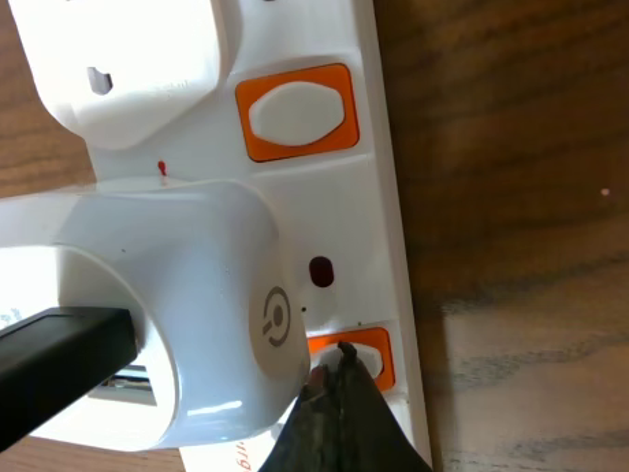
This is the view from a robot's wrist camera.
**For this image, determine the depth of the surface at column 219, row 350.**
65 mm

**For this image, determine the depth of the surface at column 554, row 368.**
104 mm

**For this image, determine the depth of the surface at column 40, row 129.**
139 mm

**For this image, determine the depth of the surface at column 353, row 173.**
87 mm

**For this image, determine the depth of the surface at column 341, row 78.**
82 mm

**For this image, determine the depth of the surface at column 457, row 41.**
90 mm

